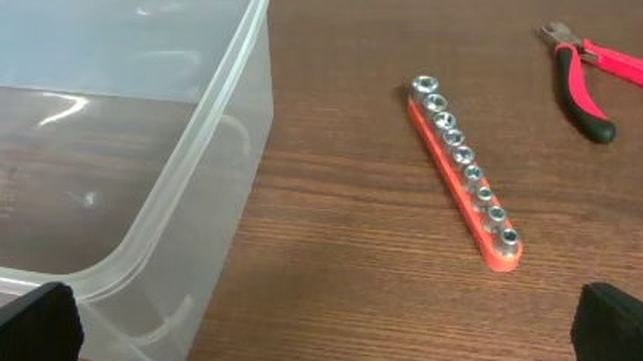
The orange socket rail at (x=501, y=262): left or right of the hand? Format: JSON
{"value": "right"}
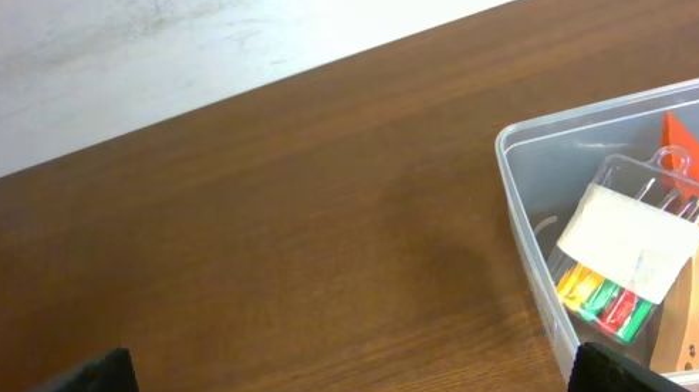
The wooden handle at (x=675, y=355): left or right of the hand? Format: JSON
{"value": "right"}
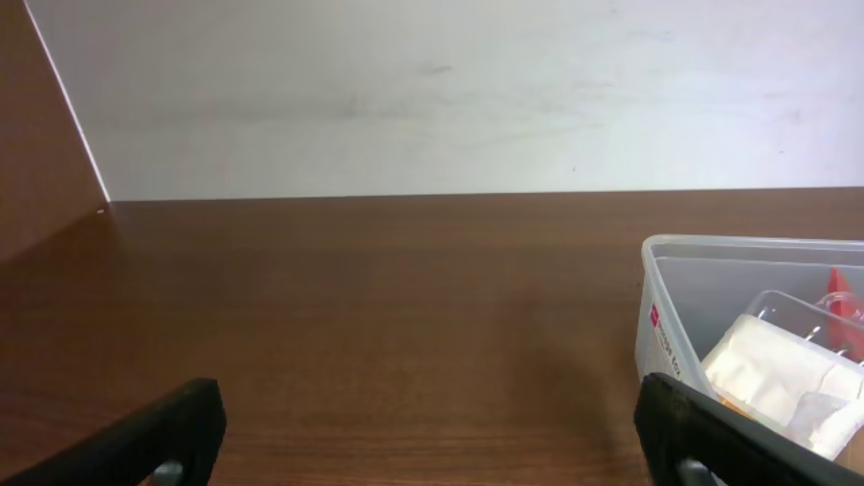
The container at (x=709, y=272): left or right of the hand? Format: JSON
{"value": "right"}
